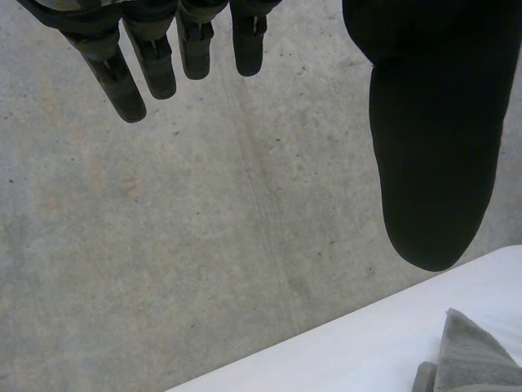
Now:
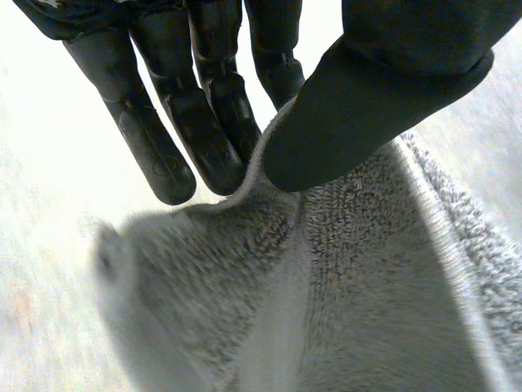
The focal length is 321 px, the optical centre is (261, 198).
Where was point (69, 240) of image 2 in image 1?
[161, 144]
